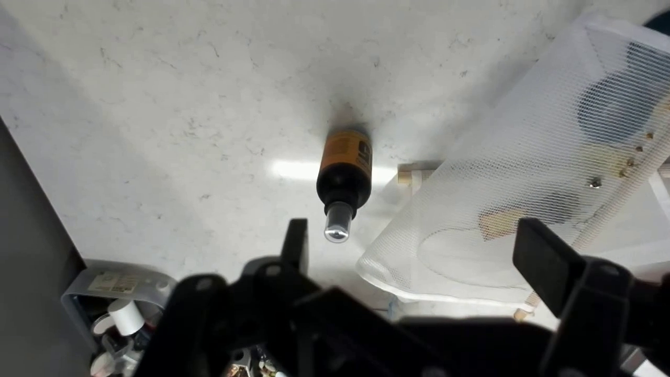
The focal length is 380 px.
Query: How far from the camera would you say the spot at pixel (186, 154) is? A rough figure will do.
Result: 418 mm
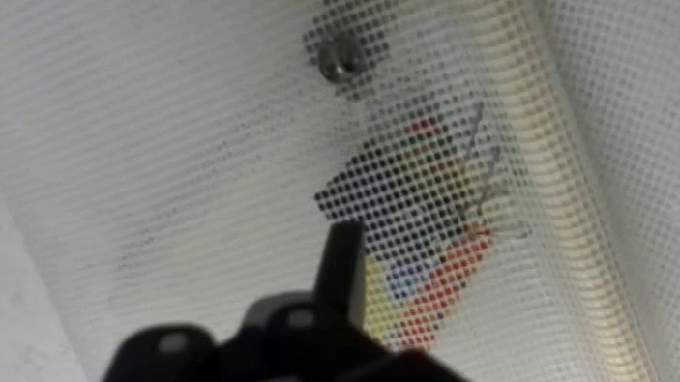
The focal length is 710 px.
Query: How far from the camera would you say the spot at pixel (532, 68) is? A rough figure will do.
Result: 143 mm
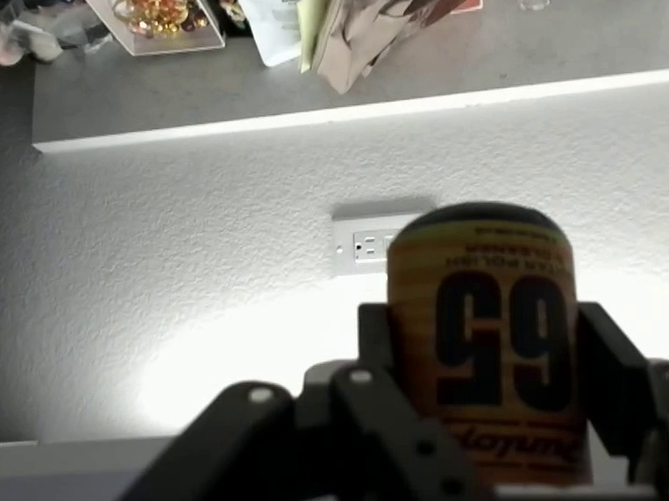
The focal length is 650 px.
Query: How far from the camera would you say the spot at pixel (40, 205) is? A rough figure will do.
Result: 755 mm
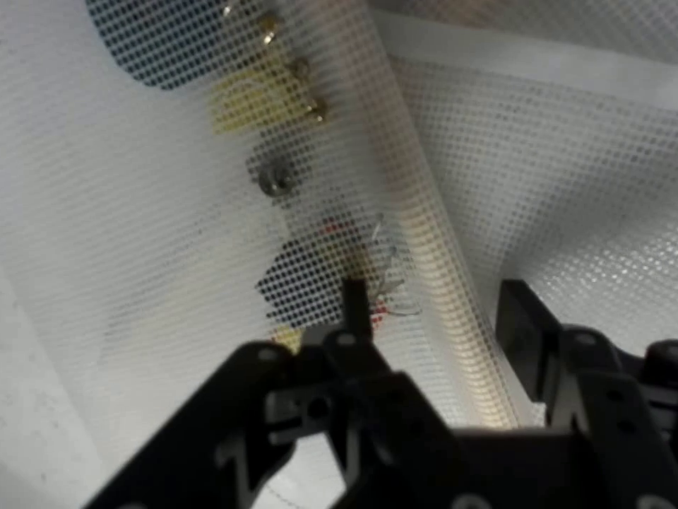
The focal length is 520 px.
Query: How far from the camera would you say the spot at pixel (445, 184) is? A rough figure will do.
Result: 157 mm
